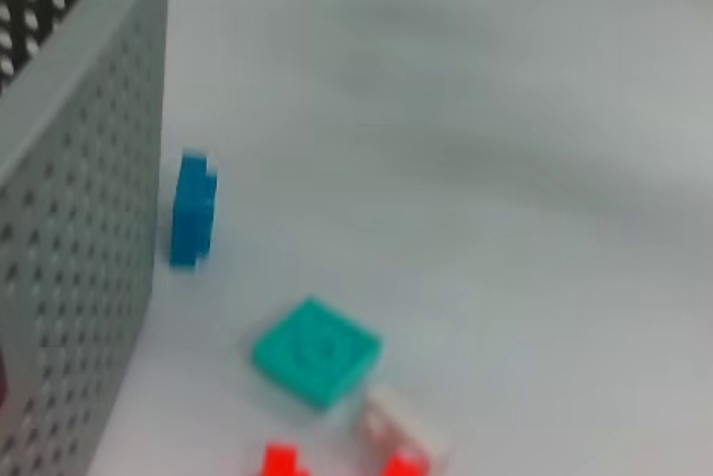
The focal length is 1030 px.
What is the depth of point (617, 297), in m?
0.40
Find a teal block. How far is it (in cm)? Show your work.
Pixel: (319, 354)
Edges: (275, 328), (359, 379)
Span in pixels = √((359 − 275)² + (379 − 328)²) = 98 px
True span ≈ 3.3 cm
Distance from the camera = focal length × true span ÷ span in pixels = 1030 × 3.3 ÷ 98 = 34.7 cm
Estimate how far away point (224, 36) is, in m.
0.52
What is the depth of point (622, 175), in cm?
46.0
